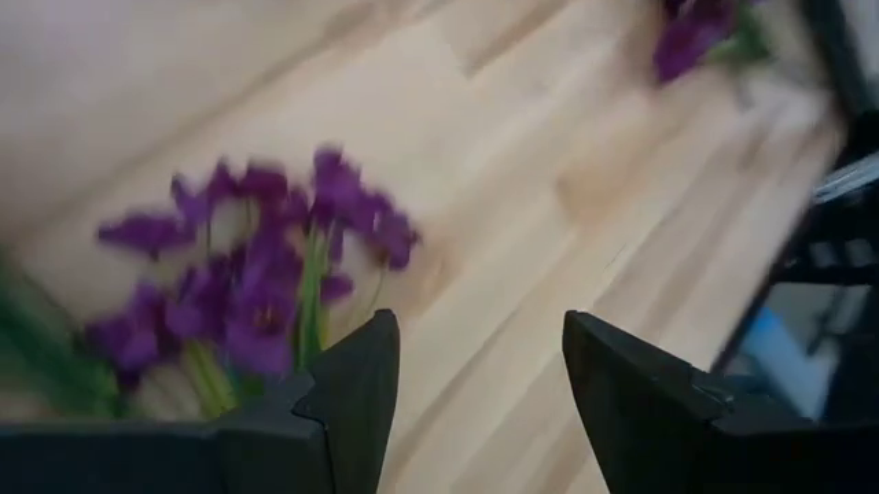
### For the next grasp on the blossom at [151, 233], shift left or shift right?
left

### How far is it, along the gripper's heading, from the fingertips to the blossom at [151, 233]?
8 cm

